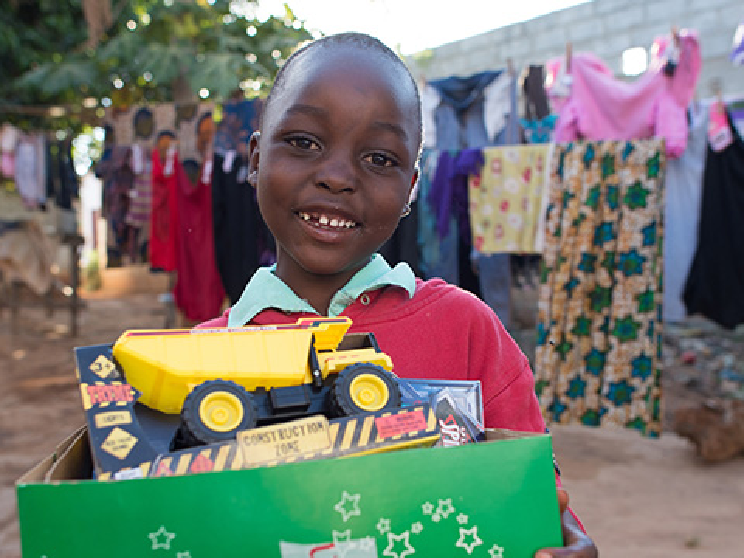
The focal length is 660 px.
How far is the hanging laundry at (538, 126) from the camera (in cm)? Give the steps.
Opposite edges: (520, 123), (555, 123)
Physical span ≈ 24.8 cm
Span in the image = 555 - 520 = 35 px
Depth = focal length * physical span / span in the image = 660 * 24.8 / 35 = 467.7 cm
